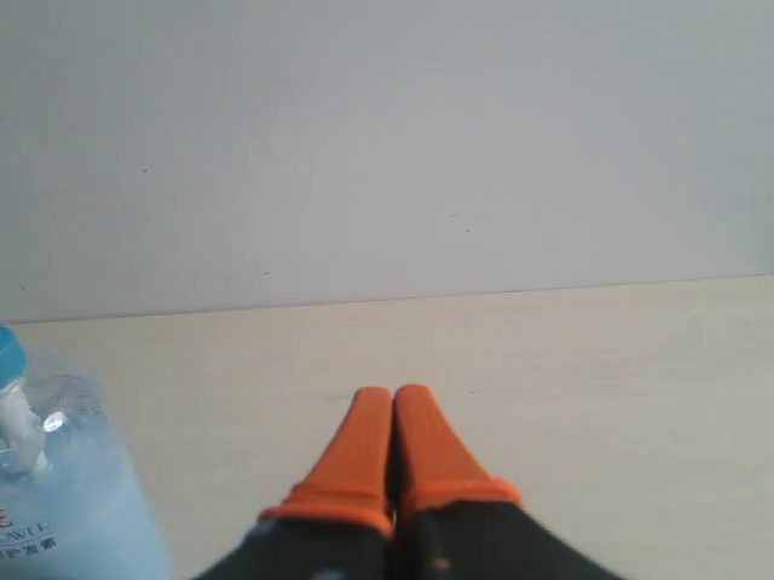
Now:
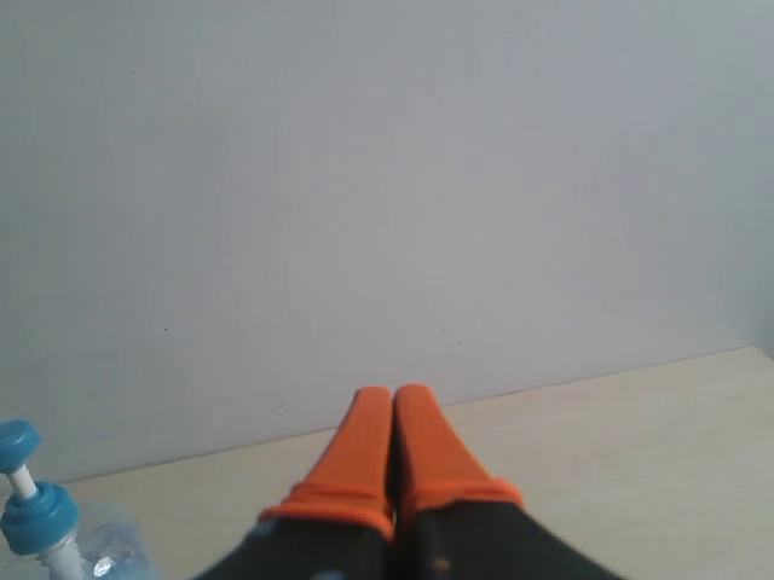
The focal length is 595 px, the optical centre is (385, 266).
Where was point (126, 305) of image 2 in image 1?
[96, 138]
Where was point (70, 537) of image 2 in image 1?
[16, 385]
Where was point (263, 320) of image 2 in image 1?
[251, 178]
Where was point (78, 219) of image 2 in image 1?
[43, 24]
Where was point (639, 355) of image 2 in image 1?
[646, 270]
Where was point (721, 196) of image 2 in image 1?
out of view
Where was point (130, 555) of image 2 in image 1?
[87, 412]
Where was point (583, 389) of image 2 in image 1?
[582, 297]
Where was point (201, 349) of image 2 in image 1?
[179, 201]
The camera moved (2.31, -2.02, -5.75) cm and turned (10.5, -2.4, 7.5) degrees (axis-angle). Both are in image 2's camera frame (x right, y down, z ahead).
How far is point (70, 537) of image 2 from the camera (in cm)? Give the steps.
In image 1: (16, 385)
Lens distortion: small
With the camera's turn undone = (16, 385) rotated by (-10.5, 2.4, -7.5) degrees = (54, 548)
Parallax in x = 54 - 70 = -16 px
Pixels from centre = 54 - 385 = -331 px
Depth = (focal length * move right - pixels from centre * move ahead) / parallax = (595 * 2.31 - (-331) * (-5.75)) / (-16) = (1374.45 - 1903.25) / (-16) = -528.8 / (-16) = 33.0 cm
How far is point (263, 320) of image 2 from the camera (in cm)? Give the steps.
In image 1: (251, 178)
Lens distortion: small
With the camera's turn undone = (251, 178) rotated by (-10.5, 2.4, -7.5) degrees = (275, 304)
Parallax in y = 304 - 320 = -16 px
Pixels from centre = 304 - 266 = 38 px
Depth = (focal length * move down - pixels from centre * move ahead) / parallax = (595 * (-2.02) - 38 * (-5.75)) / (-16) = (-1201.9 - (-218.5)) / (-16) = -983.4 / (-16) = 61.5 cm
